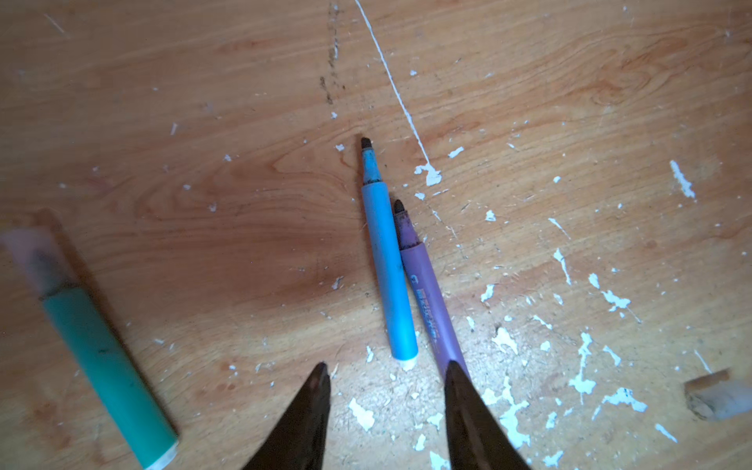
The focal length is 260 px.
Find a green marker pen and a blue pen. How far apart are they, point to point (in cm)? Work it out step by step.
Green marker pen: at (76, 320), depth: about 13.3 cm
Blue pen: at (387, 260), depth: about 14.7 cm
Difference in the image plane: about 16.0 cm
Depth difference = 14.7 - 13.3 = 1.4 cm
Total distance = sqrt(difference in the image plane^2 + depth difference^2) = sqrt(16.0^2 + 1.4^2) = 16.1 cm
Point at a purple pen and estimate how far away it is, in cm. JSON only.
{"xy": [416, 260], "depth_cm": 14.9}
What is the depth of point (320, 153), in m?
0.157
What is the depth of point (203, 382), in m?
0.148
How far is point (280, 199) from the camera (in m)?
0.154
